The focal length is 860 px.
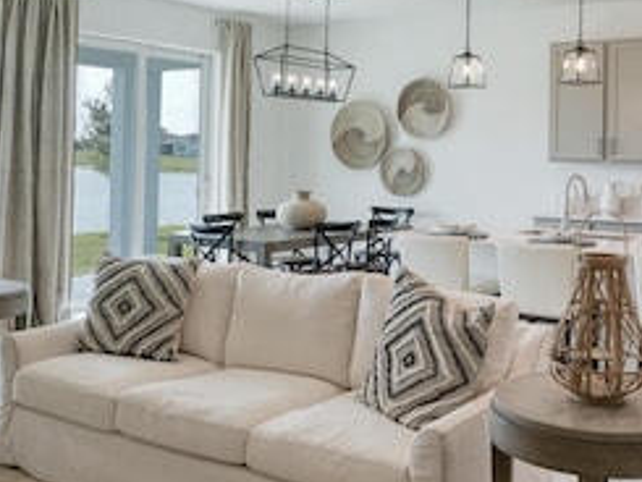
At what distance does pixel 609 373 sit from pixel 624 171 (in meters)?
5.28

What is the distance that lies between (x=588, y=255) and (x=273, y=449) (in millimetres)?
1231

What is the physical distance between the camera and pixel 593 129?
273 inches

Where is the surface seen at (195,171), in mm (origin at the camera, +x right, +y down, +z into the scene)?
(-1174, -674, 8276)

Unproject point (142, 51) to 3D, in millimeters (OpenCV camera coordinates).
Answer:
(-1565, -1696, 7673)

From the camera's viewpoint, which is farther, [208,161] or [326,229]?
[208,161]

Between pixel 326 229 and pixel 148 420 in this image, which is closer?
pixel 148 420

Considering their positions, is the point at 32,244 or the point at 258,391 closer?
the point at 258,391

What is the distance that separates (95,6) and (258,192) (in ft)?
8.39

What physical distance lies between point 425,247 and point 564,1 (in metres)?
3.22

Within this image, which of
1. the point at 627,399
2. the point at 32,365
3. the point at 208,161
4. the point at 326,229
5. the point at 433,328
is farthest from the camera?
the point at 208,161

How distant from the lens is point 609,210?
697cm

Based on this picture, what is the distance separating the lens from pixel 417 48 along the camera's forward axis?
816 cm

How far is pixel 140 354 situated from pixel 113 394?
414 millimetres

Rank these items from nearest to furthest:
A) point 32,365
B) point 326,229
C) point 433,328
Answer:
point 433,328
point 32,365
point 326,229

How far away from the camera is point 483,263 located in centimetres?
552

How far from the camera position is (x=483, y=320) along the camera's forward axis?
290 cm

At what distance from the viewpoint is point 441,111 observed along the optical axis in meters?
8.05

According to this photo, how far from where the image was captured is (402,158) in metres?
8.31

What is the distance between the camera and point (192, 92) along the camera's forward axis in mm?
8223

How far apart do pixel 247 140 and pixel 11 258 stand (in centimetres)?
275

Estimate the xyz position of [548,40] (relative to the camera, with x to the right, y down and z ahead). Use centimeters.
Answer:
(202, -177, 733)

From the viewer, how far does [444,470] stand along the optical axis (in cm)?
254
